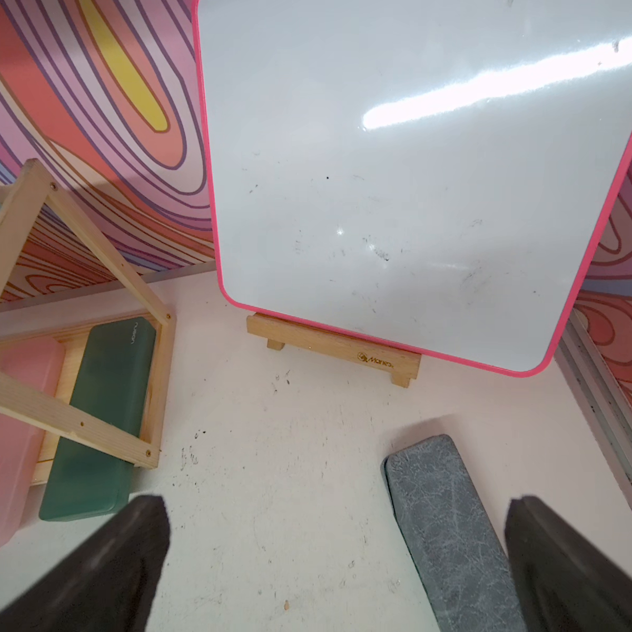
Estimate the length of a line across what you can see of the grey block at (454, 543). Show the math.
True span ≈ 7.1 cm
Endpoints: (413, 560), (492, 528)
Apparent span = √((492 - 413)² + (560 - 528)²) = 85 px
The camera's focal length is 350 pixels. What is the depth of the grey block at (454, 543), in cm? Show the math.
Depth = focal length × true span / apparent span = 350 × 7.1 / 85 = 29.2 cm
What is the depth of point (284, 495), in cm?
35.3
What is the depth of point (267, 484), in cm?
36.0
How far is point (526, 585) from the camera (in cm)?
7.9
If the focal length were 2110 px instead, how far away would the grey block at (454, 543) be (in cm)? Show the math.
Depth = focal length × true span / apparent span = 2110 × 7.1 / 85 = 176.2 cm
